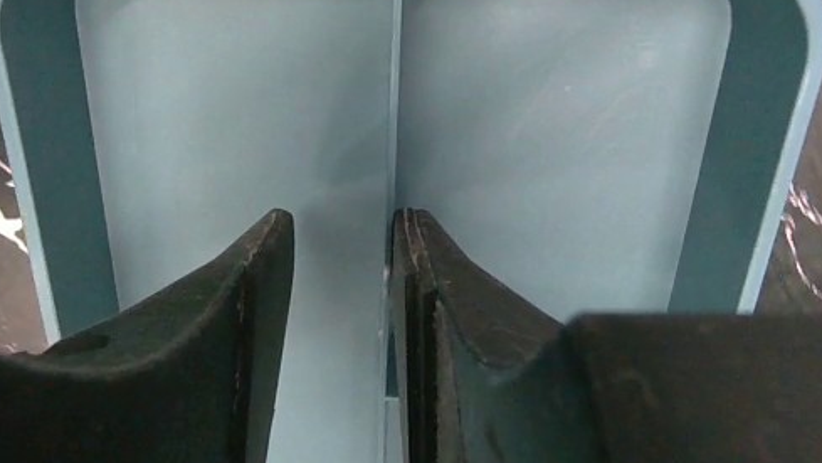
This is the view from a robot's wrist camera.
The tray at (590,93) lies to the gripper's right.
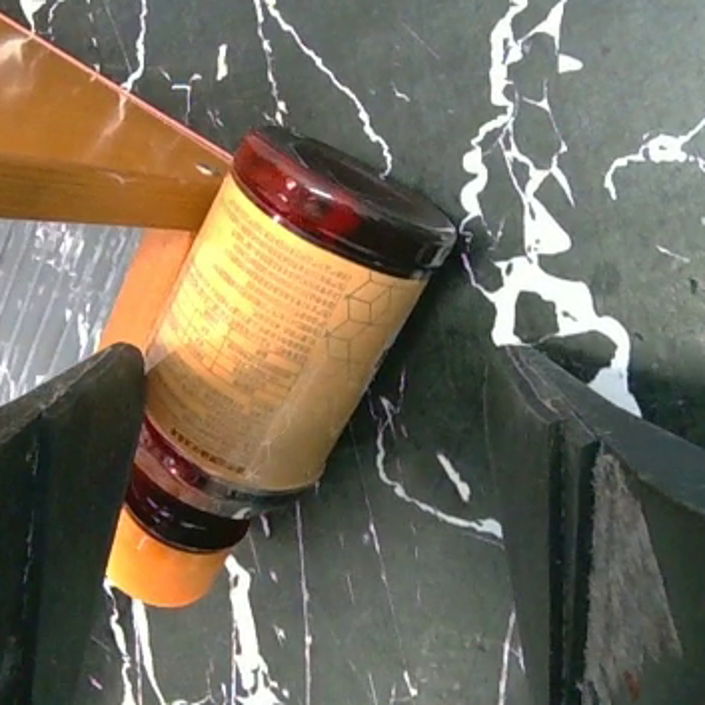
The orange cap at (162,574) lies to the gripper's left.
